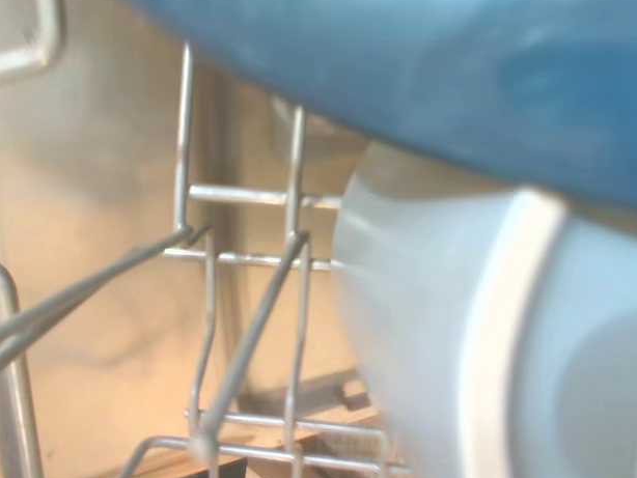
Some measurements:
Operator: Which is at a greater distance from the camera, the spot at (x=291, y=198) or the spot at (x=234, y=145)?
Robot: spot at (x=234, y=145)
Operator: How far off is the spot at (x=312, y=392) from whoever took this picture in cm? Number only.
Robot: 31.7
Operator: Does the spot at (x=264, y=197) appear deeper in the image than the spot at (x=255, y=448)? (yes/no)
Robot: no
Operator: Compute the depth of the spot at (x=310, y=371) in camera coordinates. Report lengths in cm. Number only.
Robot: 31.3
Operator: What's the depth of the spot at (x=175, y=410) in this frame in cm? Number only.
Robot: 27.7
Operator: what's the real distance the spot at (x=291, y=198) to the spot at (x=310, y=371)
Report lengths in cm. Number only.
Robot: 15.4
